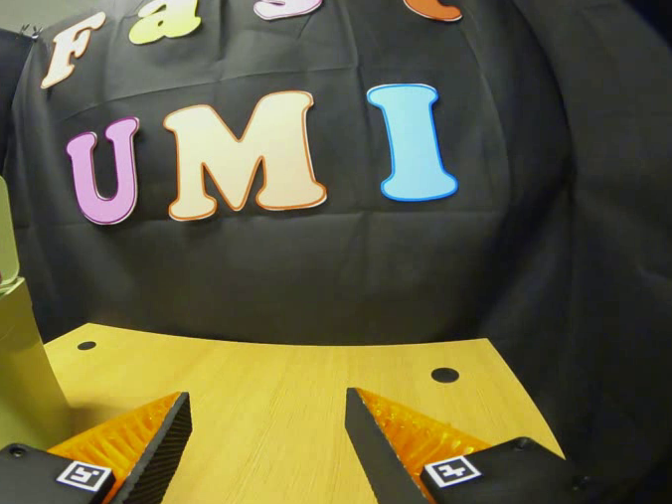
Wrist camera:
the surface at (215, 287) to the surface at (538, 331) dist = 81.8 cm
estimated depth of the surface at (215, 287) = 72.8 cm
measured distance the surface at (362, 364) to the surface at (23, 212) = 118.7 cm
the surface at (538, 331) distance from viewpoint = 69.1 cm
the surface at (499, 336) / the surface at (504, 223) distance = 29.9 cm
